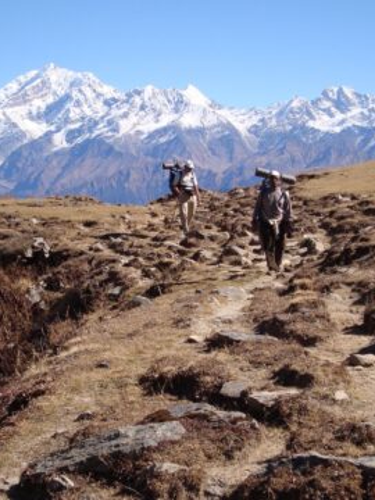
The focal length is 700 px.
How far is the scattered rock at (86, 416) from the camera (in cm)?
978.1
